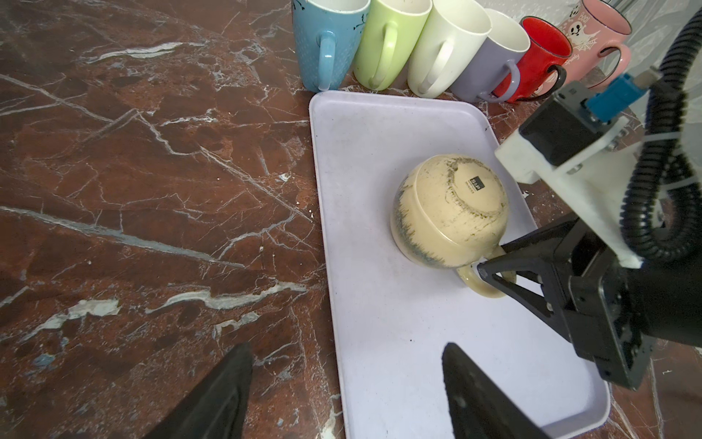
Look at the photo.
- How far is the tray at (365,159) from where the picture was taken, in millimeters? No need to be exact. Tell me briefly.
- Around 303 mm.
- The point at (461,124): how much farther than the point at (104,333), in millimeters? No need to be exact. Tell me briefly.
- Estimated 186 mm.
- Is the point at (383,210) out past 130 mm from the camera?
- yes
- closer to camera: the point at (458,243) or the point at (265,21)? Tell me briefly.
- The point at (458,243) is closest.
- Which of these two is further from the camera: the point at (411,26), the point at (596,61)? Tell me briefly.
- the point at (596,61)
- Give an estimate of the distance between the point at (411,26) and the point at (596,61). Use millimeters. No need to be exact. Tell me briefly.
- It's about 341 mm.
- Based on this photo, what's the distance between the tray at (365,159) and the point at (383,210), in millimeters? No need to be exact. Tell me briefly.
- About 66 mm apart.
